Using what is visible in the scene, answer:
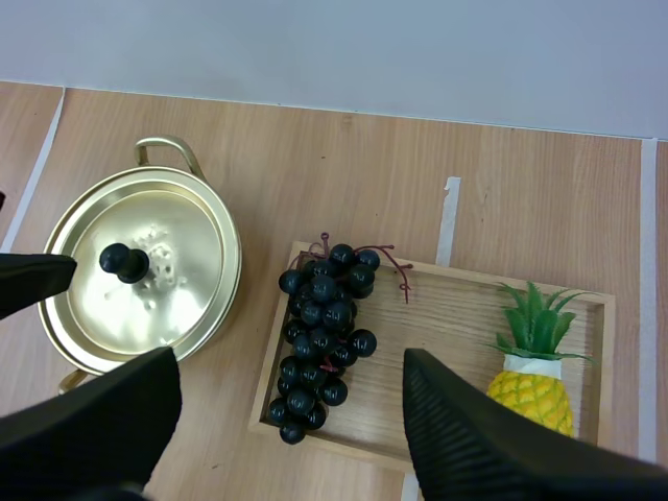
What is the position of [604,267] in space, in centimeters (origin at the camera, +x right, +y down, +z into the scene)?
(22.7, 1.1, 34.0)

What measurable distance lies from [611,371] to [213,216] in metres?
0.328

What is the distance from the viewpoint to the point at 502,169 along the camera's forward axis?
37.6 centimetres

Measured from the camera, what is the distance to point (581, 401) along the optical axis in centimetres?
31.0

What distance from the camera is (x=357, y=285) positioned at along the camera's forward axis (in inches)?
12.24

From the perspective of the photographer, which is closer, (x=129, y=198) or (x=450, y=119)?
(x=129, y=198)

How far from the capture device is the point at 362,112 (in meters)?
0.415

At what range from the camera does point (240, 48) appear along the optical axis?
13.98 inches

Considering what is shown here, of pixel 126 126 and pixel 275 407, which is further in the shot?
pixel 126 126

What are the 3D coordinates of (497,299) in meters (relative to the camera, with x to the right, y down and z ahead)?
(0.135, 0.037, 0.338)

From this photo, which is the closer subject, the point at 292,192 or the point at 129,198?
the point at 129,198

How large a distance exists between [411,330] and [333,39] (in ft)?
0.808

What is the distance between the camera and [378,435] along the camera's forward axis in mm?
323

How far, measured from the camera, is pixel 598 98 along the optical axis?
0.327 meters

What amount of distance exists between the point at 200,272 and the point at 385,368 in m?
0.168

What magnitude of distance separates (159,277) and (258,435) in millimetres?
158

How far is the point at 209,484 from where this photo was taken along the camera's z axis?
1.113 ft

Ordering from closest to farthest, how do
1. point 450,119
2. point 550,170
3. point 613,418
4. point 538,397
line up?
point 538,397 → point 613,418 → point 550,170 → point 450,119

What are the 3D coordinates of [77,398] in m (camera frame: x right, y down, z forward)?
(-0.051, 0.028, 0.079)

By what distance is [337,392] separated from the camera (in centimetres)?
30.5

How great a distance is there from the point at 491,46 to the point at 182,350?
0.320 metres

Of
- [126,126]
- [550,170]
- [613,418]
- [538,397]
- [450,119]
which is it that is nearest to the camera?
[538,397]

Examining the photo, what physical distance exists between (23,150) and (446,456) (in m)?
0.565
